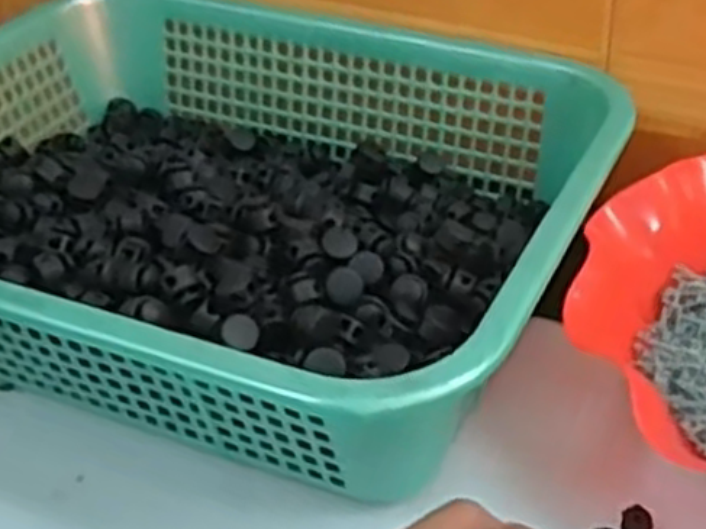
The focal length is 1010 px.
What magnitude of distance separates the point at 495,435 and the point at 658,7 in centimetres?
25.3

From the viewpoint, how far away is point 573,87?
1.854ft

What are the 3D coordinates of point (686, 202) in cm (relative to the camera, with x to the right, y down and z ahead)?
(18.0, -3.3, 52.7)

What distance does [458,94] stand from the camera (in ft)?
2.024

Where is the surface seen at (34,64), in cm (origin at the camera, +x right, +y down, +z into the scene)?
(-19.8, -12.7, 66.9)

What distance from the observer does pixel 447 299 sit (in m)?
0.465

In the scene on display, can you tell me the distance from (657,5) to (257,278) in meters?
0.272

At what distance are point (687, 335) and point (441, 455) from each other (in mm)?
146

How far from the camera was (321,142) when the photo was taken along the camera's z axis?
2.208ft

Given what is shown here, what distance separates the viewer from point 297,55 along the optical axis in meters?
0.675

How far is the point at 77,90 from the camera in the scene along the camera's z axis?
70.1 centimetres

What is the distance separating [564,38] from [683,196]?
122mm

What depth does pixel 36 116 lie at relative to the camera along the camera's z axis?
0.676 m

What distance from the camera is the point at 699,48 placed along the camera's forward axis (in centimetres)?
54.5

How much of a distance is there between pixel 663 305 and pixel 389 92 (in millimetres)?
232

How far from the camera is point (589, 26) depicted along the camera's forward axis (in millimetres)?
569

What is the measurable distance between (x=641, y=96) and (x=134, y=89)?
1.137 feet

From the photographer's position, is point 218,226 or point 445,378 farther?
point 218,226

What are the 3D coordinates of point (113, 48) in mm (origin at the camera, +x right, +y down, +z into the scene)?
(-157, -145, 701)
